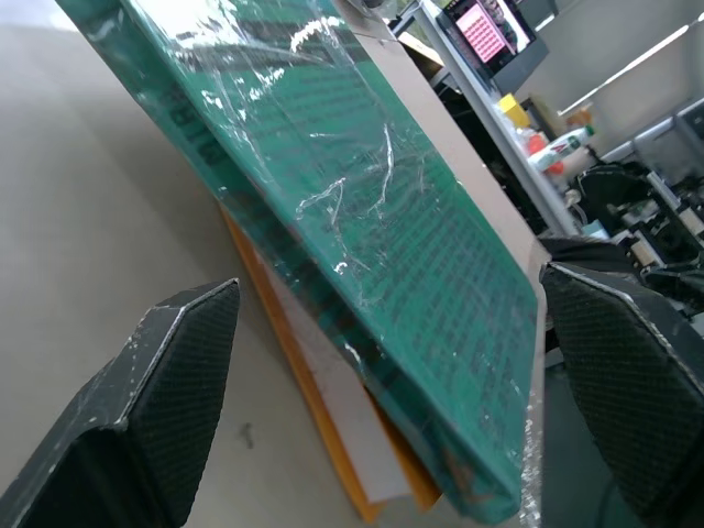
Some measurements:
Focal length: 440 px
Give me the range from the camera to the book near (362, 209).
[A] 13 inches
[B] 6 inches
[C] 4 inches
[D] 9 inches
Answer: B
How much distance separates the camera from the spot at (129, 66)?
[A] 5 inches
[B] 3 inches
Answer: A
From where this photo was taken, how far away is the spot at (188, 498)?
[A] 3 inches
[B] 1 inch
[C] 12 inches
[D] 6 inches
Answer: A
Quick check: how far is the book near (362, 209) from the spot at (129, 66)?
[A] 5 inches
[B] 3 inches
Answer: B
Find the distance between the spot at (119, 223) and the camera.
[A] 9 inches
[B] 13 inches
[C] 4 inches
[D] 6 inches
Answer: D
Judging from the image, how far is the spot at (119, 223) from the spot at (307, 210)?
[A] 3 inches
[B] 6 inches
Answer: A
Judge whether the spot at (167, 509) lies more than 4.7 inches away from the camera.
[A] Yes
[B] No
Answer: B
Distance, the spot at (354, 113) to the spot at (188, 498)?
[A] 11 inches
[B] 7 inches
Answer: B
